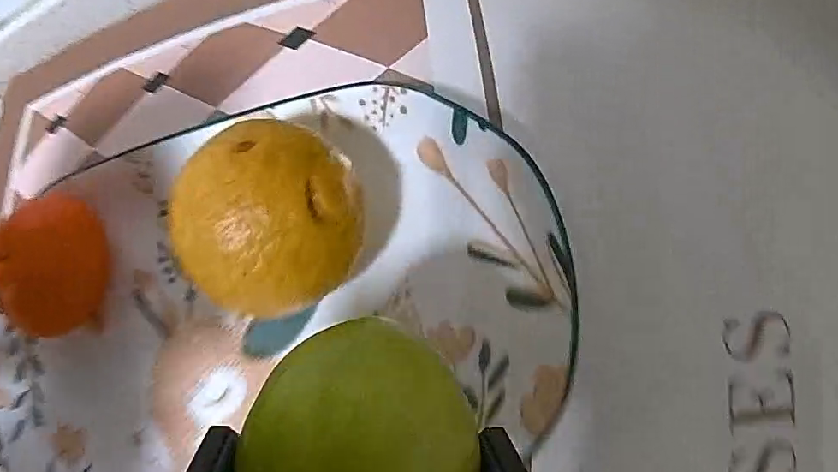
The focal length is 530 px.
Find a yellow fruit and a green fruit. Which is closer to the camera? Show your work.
Yellow fruit: pixel (265, 206), depth ≈ 13.8 cm
Green fruit: pixel (356, 457), depth ≈ 9.0 cm
Depths: 9.0 < 13.8
Closer: green fruit
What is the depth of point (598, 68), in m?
0.176
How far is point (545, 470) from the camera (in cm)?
16.0
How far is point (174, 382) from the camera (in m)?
0.203
